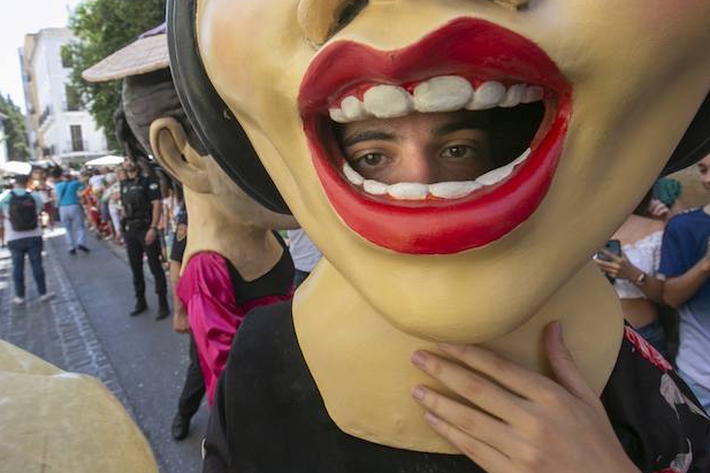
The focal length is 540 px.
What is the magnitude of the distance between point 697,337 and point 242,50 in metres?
2.38

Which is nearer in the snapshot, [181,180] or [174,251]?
[181,180]

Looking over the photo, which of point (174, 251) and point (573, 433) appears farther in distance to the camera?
point (174, 251)

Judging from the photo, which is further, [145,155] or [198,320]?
[145,155]

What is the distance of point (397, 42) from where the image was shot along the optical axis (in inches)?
20.2

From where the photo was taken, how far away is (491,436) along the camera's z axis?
0.69 meters

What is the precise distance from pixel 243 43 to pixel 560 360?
22.6 inches

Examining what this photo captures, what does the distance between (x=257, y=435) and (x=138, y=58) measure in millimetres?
1287

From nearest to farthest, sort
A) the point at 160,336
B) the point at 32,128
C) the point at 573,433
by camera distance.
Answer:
the point at 573,433
the point at 160,336
the point at 32,128

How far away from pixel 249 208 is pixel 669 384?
3.92 feet

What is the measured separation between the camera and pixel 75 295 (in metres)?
6.47

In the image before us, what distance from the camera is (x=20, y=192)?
5.92 metres

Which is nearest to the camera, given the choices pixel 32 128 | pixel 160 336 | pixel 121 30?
pixel 160 336

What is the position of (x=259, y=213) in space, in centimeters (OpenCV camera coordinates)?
(-31, -7, 172)

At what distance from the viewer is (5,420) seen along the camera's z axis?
455 millimetres

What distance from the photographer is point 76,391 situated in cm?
53

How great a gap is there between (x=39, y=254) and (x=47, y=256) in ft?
14.6

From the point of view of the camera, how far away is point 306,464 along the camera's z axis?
0.85 meters

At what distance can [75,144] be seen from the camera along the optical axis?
3552cm

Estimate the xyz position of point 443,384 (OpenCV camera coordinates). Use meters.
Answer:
(0.12, 0.20, 0.75)

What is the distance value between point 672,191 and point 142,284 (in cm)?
468

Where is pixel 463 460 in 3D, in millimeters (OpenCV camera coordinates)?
(147, 310, 779)

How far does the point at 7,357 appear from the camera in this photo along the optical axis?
557 millimetres
